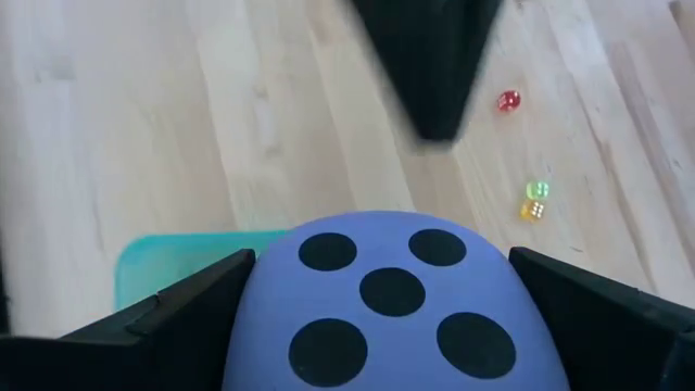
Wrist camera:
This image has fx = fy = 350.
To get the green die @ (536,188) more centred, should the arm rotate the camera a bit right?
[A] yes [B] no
A
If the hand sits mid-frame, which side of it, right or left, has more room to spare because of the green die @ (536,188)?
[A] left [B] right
A
